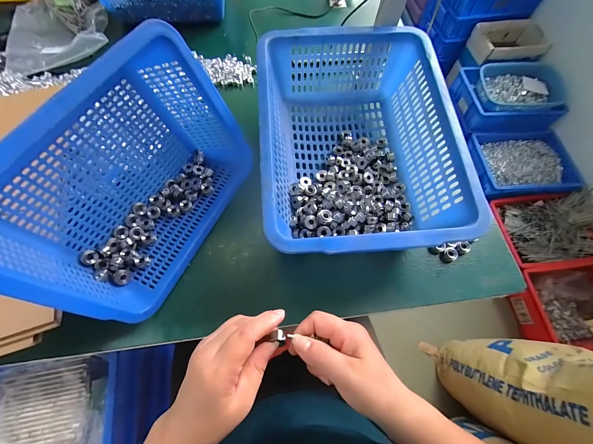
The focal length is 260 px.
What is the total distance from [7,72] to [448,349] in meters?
1.48

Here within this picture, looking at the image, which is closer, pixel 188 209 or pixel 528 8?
pixel 188 209

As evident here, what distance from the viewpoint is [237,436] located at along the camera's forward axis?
1.177 feet

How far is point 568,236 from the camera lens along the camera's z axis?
1180mm

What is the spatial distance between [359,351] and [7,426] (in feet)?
2.70

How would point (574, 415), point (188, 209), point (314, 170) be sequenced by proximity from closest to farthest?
point (188, 209), point (314, 170), point (574, 415)

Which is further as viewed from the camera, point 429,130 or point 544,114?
point 544,114

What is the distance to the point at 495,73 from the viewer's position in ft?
4.35

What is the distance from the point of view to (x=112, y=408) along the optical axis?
1.936 feet

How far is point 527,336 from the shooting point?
3.412 feet

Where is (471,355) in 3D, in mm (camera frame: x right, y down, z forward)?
(604, 464, 904)

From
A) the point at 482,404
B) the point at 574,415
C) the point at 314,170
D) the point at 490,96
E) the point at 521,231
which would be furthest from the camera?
the point at 490,96

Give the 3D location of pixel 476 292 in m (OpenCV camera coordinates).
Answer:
(0.263, 0.103, 0.383)

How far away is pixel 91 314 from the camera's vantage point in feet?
0.97

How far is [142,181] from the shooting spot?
400 millimetres

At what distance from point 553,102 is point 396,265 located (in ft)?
5.05

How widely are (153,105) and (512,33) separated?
2.00 meters

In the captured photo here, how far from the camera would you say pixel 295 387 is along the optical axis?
15.83 inches

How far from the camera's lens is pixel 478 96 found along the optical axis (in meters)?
1.29

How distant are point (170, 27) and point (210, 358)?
347 mm

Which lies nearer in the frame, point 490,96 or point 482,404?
point 482,404

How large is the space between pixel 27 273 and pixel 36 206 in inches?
3.88

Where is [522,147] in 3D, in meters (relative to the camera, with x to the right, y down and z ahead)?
(1.163, -0.381, 1.341)
